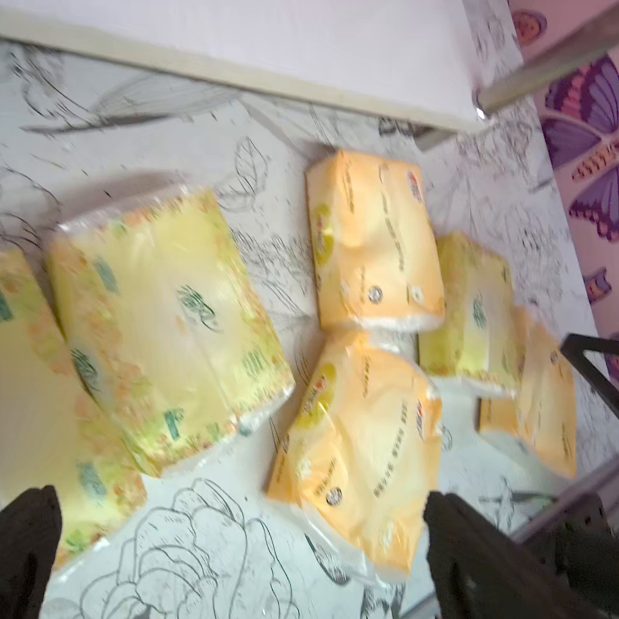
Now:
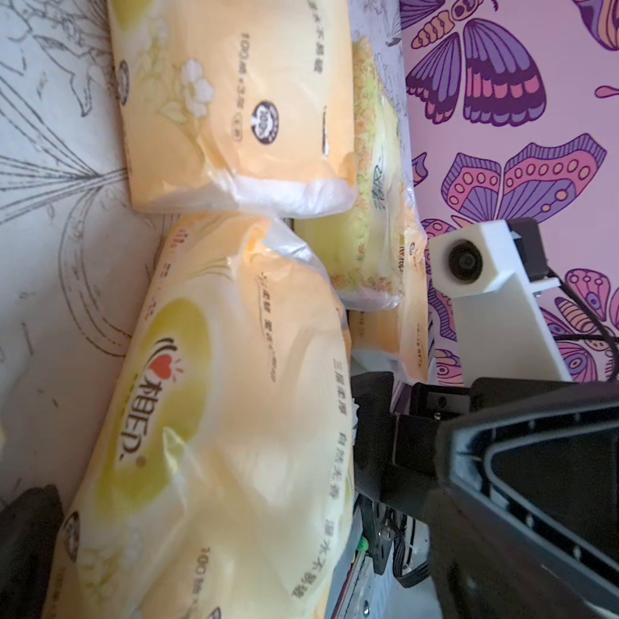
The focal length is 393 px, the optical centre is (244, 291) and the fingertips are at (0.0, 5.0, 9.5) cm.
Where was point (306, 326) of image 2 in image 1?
[389, 382]
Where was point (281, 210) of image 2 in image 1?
[386, 329]
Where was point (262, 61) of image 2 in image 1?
[372, 273]
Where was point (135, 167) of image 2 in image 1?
[322, 313]
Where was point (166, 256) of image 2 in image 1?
[325, 346]
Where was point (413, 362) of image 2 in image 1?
[551, 452]
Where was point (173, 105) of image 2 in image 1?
[336, 293]
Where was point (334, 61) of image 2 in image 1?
[413, 261]
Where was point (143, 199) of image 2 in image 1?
[324, 325]
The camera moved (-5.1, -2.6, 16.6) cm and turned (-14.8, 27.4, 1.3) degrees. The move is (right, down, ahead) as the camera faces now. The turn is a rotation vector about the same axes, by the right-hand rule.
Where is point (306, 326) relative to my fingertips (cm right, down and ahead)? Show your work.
In image 1: (389, 382)
Lens distortion: small
Without the rotation = (389, 382) rotated by (14.8, -27.4, -1.3) degrees = (193, 274)
Shift in x = 193 - 306 = -113 px
Pixels from centre = 193 - 244 = -51 px
Depth = (focal length * move right - pixels from centre * move ahead) / shift = (393 * (-5.1) - (-51) * 16.6) / (-113) = (-2004.3 - (-846.6)) / (-113) = -1157.7 / (-113) = 10.2 cm
Right of the camera = (x - centre x) * depth / focal length = (306 - 244) * 10.2 / 393 = 1.6 cm
Down from the camera = (y - centre y) * depth / focal length = (326 - 291) * 10.2 / 393 = 0.9 cm
Offset = (right, down, depth) - fingertips = (1.6, 0.9, 10.2) - (0.0, 5.0, 9.5) = (1.6, -4.1, 0.7) cm
Would closing now pinch that exact spot? no
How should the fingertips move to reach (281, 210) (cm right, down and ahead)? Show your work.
In image 1: (386, 329)
Lens distortion: small
Without the rotation = (386, 329) rotated by (14.8, -27.4, -1.3) degrees = (191, 225)
Shift in x = 191 - 281 = -90 px
Pixels from centre = 191 - 244 = -53 px
Depth = (focal length * move right - pixels from centre * move ahead) / shift = (393 * (-5.1) - (-53) * 16.6) / (-90) = (-2004.3 - (-879.8)) / (-90) = -1124.5 / (-90) = 12.5 cm
Right of the camera ~ 1.2 cm
Down from the camera ~ -2.4 cm
Offset = (right, down, depth) - fingertips = (1.2, -2.4, 12.5) - (0.0, 5.0, 9.5) = (1.2, -7.4, 3.0) cm
Would closing now pinch that exact spot? no
